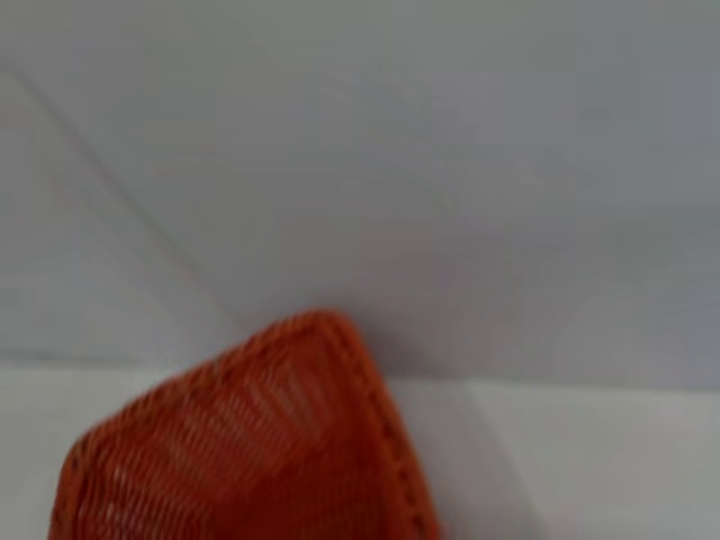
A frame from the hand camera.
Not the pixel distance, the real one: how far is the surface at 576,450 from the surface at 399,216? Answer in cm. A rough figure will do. 21 cm
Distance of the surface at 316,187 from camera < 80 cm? yes
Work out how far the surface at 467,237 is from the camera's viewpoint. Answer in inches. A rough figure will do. 15 in
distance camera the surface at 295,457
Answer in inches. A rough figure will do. 20 in
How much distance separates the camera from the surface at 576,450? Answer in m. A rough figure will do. 0.46 m
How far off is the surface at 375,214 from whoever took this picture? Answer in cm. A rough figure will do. 38 cm
